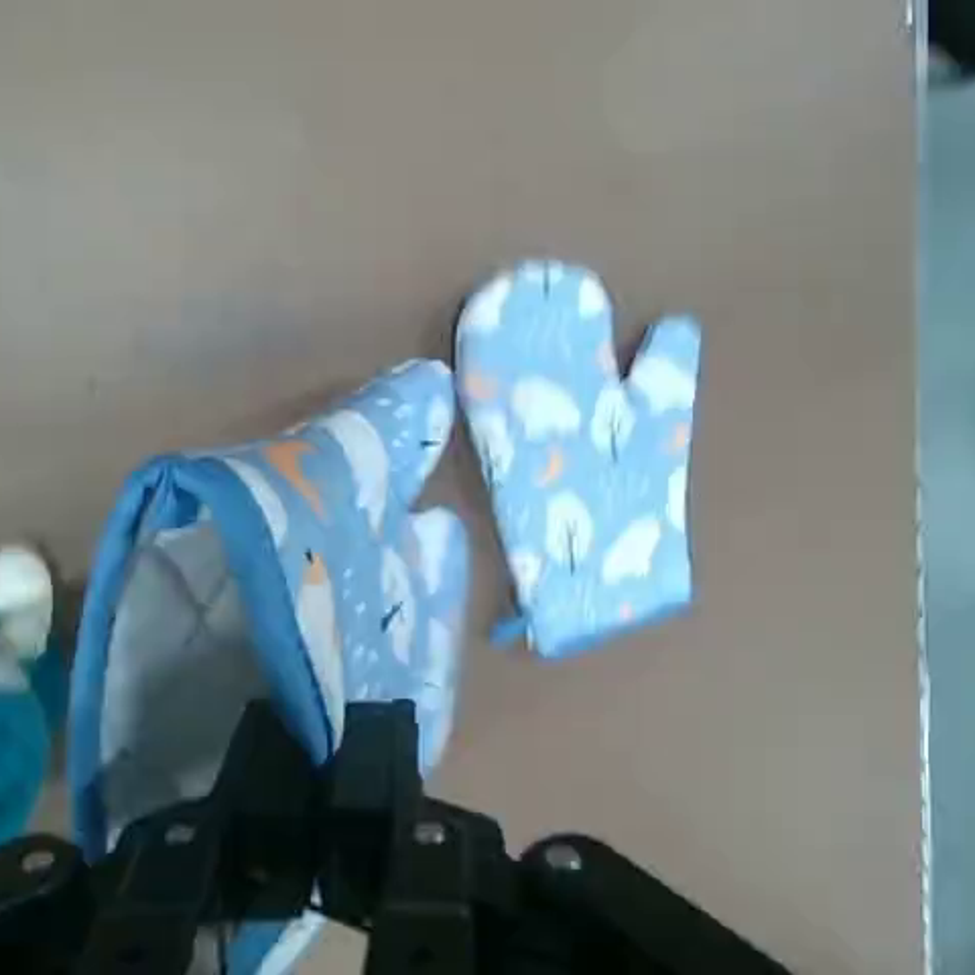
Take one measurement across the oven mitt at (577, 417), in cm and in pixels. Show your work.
Physical span ≈ 25.8 cm
Opposite edges: (577, 269), (577, 651)
Span in the image = 651 - 269 = 382 px
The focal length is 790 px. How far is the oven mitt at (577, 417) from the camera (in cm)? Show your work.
Depth = focal length · physical span / span in the image = 790 · 25.8 / 382 = 53.4 cm
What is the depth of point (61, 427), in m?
0.446
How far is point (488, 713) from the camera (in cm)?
56.7
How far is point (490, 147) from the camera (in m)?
0.473
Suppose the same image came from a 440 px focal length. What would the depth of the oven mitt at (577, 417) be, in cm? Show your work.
Depth = focal length · physical span / span in the image = 440 · 25.8 / 382 = 29.7 cm
